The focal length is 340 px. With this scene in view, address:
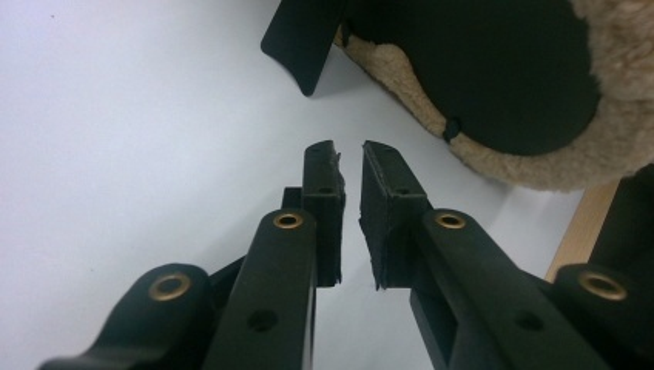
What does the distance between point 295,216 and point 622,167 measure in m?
0.133

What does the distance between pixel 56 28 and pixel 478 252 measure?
249mm

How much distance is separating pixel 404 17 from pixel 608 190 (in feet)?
0.569

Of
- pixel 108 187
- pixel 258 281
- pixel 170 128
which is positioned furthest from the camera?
pixel 170 128

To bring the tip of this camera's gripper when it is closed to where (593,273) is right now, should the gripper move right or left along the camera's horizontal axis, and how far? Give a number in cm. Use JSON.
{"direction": "right", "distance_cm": 4.5}

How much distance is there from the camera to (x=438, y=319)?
0.073 meters

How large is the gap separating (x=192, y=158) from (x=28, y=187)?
0.067 metres

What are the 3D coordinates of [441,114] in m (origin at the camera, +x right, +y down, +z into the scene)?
(0.066, -0.040, 0.192)

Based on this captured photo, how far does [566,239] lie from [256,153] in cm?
17.6

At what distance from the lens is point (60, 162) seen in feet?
0.492

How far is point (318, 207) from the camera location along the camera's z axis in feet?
0.276

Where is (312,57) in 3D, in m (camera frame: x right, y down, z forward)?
(-0.008, -0.072, 0.189)

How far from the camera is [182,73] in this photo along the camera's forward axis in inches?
7.55

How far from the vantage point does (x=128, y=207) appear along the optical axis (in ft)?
0.474

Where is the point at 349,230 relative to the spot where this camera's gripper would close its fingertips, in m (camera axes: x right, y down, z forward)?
(0.005, 0.025, 0.047)

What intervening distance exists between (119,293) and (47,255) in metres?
0.033

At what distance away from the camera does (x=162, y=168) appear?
0.516ft

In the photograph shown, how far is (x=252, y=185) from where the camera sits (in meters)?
0.160

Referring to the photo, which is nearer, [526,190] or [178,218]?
[178,218]

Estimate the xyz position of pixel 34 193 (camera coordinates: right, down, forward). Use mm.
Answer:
(-124, 3, 141)

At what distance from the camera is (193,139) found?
169mm

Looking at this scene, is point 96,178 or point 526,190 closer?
point 96,178

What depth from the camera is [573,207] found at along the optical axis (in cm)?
18.6

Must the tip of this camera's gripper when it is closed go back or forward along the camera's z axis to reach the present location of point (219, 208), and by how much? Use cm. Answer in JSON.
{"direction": "forward", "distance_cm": 4.3}

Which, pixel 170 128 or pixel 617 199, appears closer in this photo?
pixel 170 128

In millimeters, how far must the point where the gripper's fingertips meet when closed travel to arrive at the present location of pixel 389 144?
88

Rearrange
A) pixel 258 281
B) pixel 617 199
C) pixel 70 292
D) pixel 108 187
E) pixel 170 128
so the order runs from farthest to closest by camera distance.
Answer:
pixel 617 199 > pixel 170 128 > pixel 108 187 > pixel 70 292 > pixel 258 281
